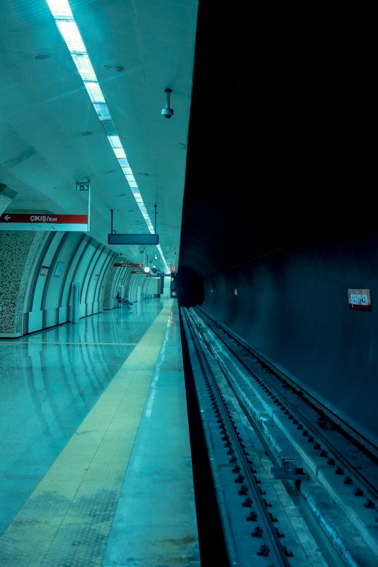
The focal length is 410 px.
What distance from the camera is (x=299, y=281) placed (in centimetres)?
904

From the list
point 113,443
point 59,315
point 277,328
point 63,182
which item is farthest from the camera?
point 59,315

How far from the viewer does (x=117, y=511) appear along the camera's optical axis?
2693 millimetres

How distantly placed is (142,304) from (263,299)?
25982 mm

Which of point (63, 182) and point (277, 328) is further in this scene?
point (277, 328)

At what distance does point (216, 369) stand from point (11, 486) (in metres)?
7.99

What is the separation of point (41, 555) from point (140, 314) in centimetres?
2226

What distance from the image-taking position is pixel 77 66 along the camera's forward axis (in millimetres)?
4652

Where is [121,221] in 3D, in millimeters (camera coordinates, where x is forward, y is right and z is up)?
(14852, -2429, 2256)

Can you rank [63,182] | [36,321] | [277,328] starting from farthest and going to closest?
[36,321]
[277,328]
[63,182]

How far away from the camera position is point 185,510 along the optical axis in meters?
2.75

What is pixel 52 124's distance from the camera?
604cm

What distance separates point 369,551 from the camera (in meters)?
3.09

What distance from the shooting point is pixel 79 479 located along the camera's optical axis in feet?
10.5

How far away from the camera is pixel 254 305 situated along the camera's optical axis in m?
14.6

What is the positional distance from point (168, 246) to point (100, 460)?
20.2 metres

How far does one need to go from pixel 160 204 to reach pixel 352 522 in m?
9.78

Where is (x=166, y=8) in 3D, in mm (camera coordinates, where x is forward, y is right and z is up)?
(3617, -202, 2420)

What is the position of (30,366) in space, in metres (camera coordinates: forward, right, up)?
(8.12, -3.12, -1.64)

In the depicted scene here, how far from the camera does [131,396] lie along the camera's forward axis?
5.82 m

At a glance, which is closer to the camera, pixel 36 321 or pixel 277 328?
pixel 277 328

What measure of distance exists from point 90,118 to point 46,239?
23.5 ft

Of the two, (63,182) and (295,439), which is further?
(63,182)
